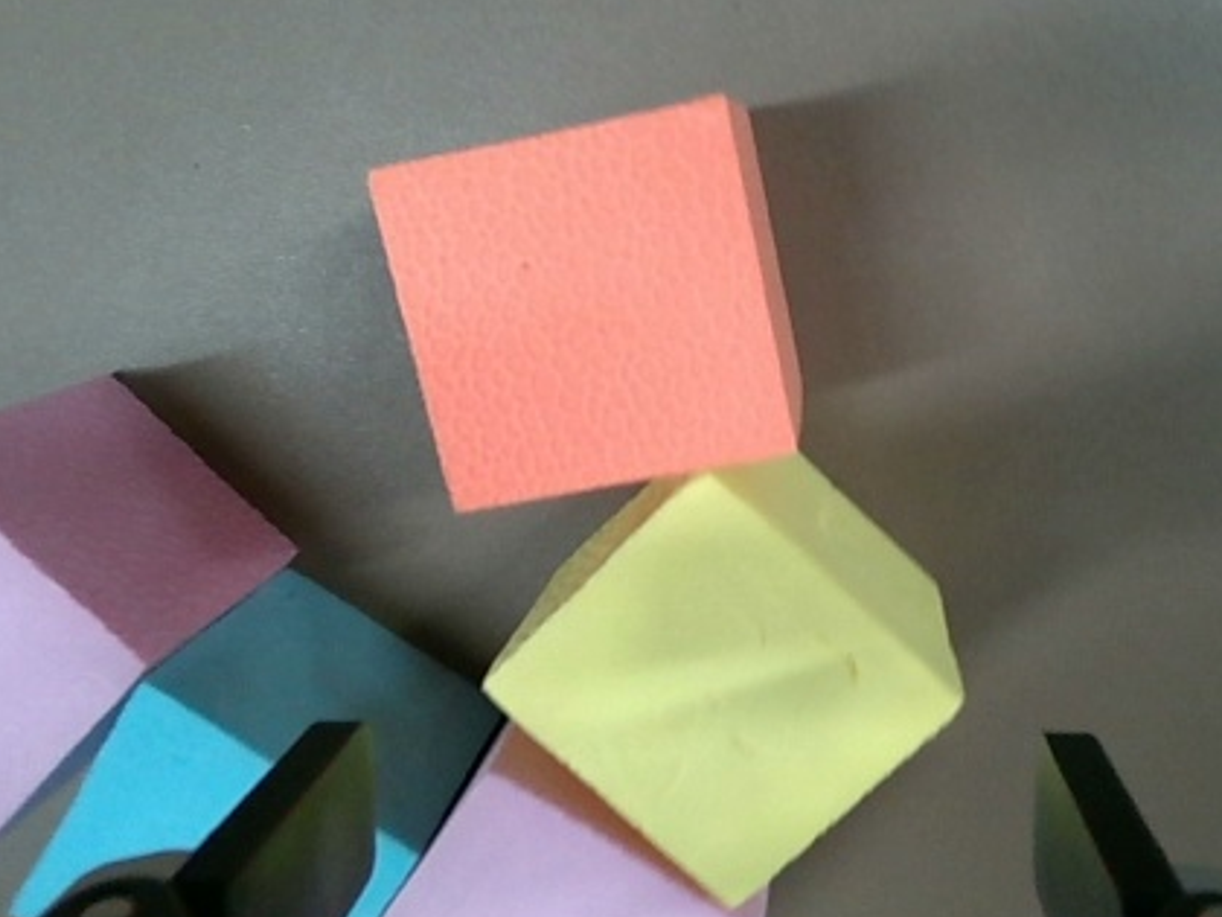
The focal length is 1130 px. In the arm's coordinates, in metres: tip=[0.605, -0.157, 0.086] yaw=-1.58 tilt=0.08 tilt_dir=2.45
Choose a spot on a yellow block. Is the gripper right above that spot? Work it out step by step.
Yellow block: pixel (731, 662)
Spot straight below the gripper: (728, 689)
Error right in the image ~ 0.001 m
Error up in the image ~ 0.005 m
Image right, in the arm's axes = (cos(yaw), sin(yaw)) = (cos(-1.58), sin(-1.58)) = (-0.009, -1.000)
Image up, in the arm's axes = (-sin(yaw), cos(yaw)) = (1.000, -0.009)
Move = error right * image right + error up * image up = 0.001 * (-0.009, -1.000) + 0.005 * (1.000, -0.009) = (0.005, -0.001) m
Target = tip + move = (0.605, -0.157) + (0.005, -0.001) = (0.610, -0.158) m
Length of the move = sqrt(0.005**2 + (-0.001)**2) = 0.005 m
Lined up (within 0.02 m)? 0.005 < 0.02, so yes
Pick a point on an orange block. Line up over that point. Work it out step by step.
Orange block: pixel (583, 275)
Spot straight below the gripper: (728, 689)
Error right in the image ~ -0.021 m
Error up in the image ~ 0.073 m
Image right, in the arm's axes = (cos(yaw), sin(yaw)) = (cos(-1.58), sin(-1.58)) = (-0.009, -1.000)
Image up, in the arm's axes = (-sin(yaw), cos(yaw)) = (1.000, -0.009)
Move = error right * image right + error up * image up = -0.021 * (-0.009, -1.000) + 0.073 * (1.000, -0.009) = (0.073, 0.020) m
Target = tip + move = (0.605, -0.157) + (0.073, 0.020) = (0.678, -0.137) m
Length of the move = sqrt(0.073**2 + 0.020**2) = 0.076 m
Lined up to begin with (within 0.02 m)? 0.076 >= 0.02, so no
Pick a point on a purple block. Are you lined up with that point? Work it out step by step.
Purple block: pixel (33, 551)
Spot straight below the gripper: (728, 689)
Error right in the image ~ -0.126 m
Error up in the image ~ 0.025 m
Image right, in the arm's axes = (cos(yaw), sin(yaw)) = (cos(-1.58), sin(-1.58)) = (-0.009, -1.000)
Image up, in the arm's axes = (-sin(yaw), cos(yaw)) = (1.000, -0.009)
Move = error right * image right + error up * image up = -0.126 * (-0.009, -1.000) + 0.025 * (1.000, -0.009) = (0.026, 0.126) m
Target = tip + move = (0.605, -0.157) + (0.026, 0.126) = (0.631, -0.031) m
Length of the move = sqrt(0.026**2 + 0.126**2) = 0.129 m
Lined up (within 0.02 m)? 0.129 >= 0.02, so no
